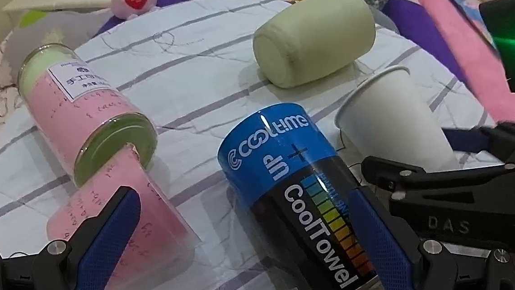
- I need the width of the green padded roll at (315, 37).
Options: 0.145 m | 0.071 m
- 0.071 m
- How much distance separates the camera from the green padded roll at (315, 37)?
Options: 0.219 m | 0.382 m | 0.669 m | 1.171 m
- 0.219 m
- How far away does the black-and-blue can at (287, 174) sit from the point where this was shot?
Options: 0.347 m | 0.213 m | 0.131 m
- 0.131 m
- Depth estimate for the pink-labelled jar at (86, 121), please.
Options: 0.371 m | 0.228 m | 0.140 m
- 0.140 m
